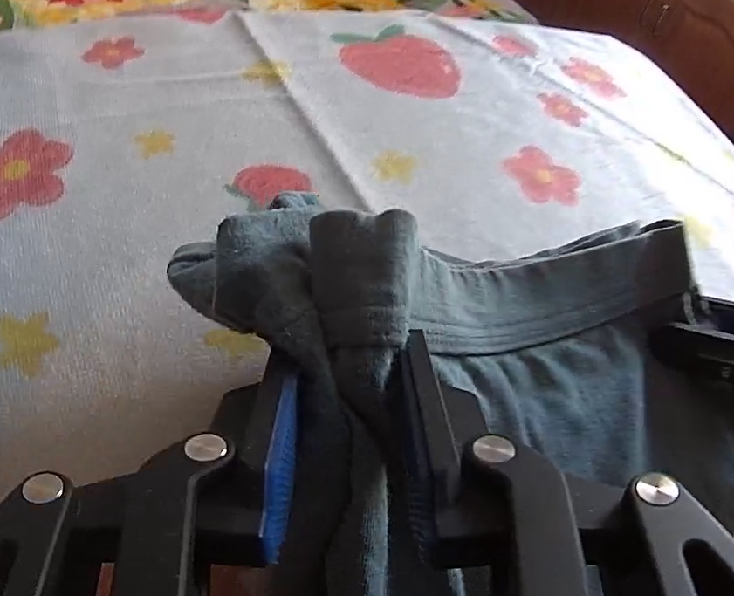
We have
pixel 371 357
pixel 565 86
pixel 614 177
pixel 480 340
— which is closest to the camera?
pixel 371 357

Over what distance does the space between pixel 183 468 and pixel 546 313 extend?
5.18 inches

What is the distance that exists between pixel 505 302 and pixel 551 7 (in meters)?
1.71

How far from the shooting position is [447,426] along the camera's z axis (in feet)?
0.29

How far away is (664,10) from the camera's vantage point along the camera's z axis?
44.74 inches

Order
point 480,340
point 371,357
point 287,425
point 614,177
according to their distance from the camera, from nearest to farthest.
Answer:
point 287,425 < point 371,357 < point 480,340 < point 614,177

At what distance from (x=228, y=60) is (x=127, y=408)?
197mm

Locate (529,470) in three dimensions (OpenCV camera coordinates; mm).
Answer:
(24, 26, 75)

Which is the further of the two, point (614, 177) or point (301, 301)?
point (614, 177)

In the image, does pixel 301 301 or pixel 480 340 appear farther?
pixel 480 340

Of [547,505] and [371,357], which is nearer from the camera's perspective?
[547,505]

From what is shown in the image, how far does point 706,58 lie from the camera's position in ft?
3.53

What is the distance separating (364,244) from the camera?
0.356 feet

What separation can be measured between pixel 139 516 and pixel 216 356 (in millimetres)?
103

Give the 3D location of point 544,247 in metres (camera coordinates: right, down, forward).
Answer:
(0.078, -0.021, 0.226)

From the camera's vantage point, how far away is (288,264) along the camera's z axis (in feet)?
0.38

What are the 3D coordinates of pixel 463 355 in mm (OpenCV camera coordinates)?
(29, 18, 160)

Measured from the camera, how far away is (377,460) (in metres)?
0.11

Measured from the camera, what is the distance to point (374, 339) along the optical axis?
10.9 centimetres

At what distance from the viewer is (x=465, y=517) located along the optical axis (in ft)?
0.23

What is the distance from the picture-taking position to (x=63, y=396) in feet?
0.47

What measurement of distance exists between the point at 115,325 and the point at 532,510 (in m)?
0.14

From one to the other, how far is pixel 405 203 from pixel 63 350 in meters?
0.15
